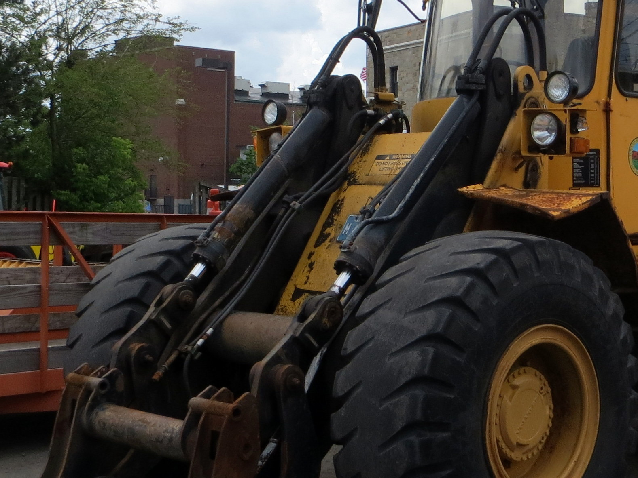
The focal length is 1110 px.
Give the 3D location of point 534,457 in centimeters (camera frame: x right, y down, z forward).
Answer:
(91, 93, 460)

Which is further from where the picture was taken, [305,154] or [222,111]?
[222,111]

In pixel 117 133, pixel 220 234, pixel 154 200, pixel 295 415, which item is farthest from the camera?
pixel 154 200

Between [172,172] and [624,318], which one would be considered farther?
[172,172]

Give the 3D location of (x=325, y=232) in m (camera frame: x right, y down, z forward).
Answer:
(0.04, -0.03, 5.59)

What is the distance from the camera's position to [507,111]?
539 centimetres

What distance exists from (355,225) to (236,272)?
0.72 meters

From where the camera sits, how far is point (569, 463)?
4.62 metres

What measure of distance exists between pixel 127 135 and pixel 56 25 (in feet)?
11.5

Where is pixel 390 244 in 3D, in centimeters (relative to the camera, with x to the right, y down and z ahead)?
(31, 2, 478)

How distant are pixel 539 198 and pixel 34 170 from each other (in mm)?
25022

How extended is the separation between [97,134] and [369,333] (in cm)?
2607

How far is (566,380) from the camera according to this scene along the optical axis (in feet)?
15.5

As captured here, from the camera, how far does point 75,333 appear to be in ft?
18.4

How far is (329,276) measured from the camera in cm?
536

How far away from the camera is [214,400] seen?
4.07 meters

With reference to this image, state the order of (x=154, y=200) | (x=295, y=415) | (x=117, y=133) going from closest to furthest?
(x=295, y=415) → (x=117, y=133) → (x=154, y=200)

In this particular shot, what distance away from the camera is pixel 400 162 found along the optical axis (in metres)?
5.57

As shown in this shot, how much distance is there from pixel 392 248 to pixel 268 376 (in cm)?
96

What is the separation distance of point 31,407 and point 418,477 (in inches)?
173

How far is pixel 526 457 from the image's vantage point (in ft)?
14.8

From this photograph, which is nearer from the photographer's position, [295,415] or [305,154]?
[295,415]

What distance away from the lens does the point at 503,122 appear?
5.37m
